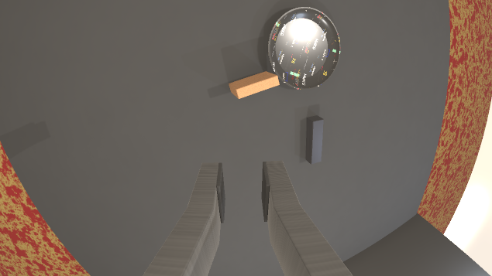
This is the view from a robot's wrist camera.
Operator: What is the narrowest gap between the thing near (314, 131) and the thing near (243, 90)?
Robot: approximately 0.111 m
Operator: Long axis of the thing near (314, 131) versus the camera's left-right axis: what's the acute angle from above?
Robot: approximately 85 deg
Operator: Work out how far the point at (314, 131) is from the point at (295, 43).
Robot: approximately 0.164 m
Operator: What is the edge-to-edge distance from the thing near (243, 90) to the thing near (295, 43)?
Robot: approximately 0.008 m
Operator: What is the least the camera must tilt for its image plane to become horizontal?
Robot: approximately 29 deg
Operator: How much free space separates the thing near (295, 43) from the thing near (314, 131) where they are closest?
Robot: approximately 0.059 m
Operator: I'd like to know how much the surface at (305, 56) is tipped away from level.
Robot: approximately 0 deg
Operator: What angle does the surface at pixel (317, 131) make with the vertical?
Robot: approximately 89 deg
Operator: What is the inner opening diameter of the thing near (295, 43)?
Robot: approximately 0.139 m
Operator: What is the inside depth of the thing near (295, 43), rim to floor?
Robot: approximately 0.015 m
